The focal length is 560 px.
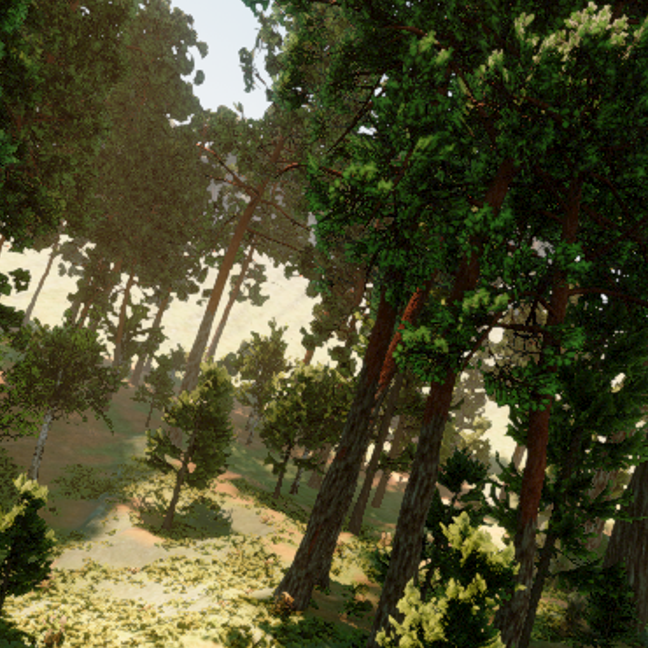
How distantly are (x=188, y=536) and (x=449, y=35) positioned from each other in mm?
23527

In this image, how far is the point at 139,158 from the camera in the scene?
4829cm

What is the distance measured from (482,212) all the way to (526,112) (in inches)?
128

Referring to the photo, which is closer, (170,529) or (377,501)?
(170,529)

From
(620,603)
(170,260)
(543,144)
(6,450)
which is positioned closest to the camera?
(543,144)

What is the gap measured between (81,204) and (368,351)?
25.6 meters

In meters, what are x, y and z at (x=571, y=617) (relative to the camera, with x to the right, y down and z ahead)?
(10.38, 12.40, 22.73)

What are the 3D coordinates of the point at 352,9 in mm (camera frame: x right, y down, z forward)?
(781, -8899, 17289)

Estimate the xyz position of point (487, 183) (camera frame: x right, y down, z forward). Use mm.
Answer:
(4268, -3587, 15432)

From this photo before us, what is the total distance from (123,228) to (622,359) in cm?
3963

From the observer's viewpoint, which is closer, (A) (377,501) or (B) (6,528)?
(B) (6,528)

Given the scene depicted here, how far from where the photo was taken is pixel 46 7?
30.8 meters

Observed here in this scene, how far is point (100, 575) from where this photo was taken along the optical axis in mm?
21113

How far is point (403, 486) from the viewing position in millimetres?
55167

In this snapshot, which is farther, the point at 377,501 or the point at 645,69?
the point at 377,501

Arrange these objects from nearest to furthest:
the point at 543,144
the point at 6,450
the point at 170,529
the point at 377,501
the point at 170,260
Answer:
1. the point at 543,144
2. the point at 170,529
3. the point at 6,450
4. the point at 377,501
5. the point at 170,260

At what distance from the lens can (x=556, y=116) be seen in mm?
11758

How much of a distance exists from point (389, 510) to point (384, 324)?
103 feet

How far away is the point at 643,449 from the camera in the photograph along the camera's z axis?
1818 cm

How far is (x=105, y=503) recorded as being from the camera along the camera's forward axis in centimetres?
2788

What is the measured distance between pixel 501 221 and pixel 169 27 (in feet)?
168

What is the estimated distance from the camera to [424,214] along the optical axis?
15.3 m

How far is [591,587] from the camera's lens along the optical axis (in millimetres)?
18219
